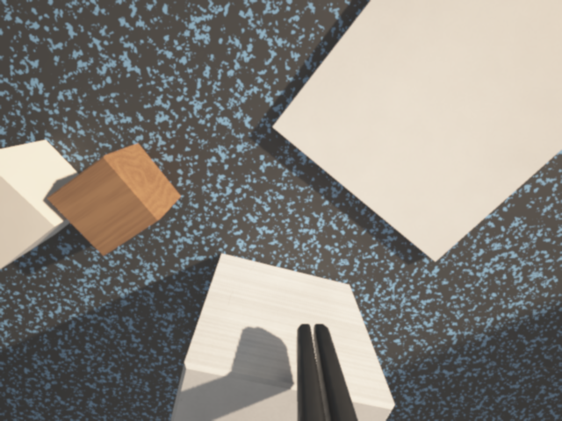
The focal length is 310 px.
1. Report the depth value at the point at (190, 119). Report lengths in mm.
107
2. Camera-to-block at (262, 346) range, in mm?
86
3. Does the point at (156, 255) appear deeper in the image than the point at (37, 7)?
Yes
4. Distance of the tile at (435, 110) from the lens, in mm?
103
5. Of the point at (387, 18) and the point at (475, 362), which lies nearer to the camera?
point at (387, 18)
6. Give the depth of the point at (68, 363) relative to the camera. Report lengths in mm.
146
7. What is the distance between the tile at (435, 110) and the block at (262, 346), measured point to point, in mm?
93
